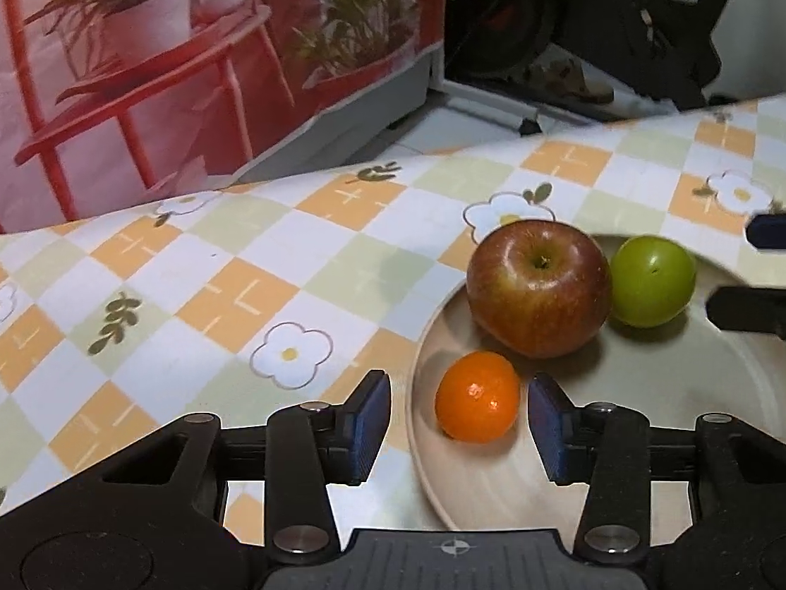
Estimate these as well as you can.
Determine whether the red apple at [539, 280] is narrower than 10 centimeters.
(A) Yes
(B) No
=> A
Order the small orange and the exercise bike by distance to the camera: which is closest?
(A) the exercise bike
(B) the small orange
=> B
